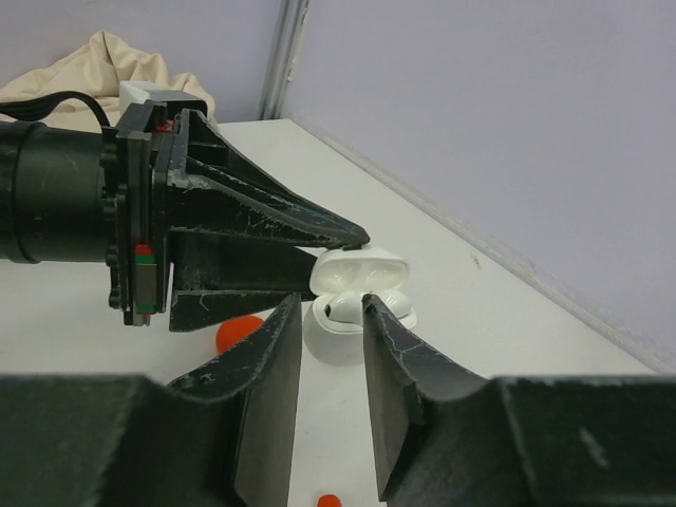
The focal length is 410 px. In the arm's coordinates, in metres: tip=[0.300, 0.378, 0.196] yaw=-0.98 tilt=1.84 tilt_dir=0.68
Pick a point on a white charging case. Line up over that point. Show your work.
White charging case: pixel (365, 277)
Where the gripper would land: (322, 326)
Error right in the picture ≈ 0.015 m
Error up in the picture ≈ 0.025 m
Picture right, in the arm's axes = (cos(yaw), sin(yaw)) = (cos(-0.98), sin(-0.98)) = (0.557, -0.830)
Picture up, in the arm's axes = (-sin(yaw), cos(yaw)) = (0.830, 0.557)
Move = error right × picture right + error up × picture up = 0.015 × (0.557, -0.830) + 0.025 × (0.830, 0.557) = (0.029, 0.001) m
New position = tip + move = (0.300, 0.378) + (0.029, 0.001) = (0.329, 0.379) m
Distance to move = √(0.029² + 0.001²) = 0.029 m
Lined up to begin with (within 0.02 m)? 0.029 ≥ 0.02, so no
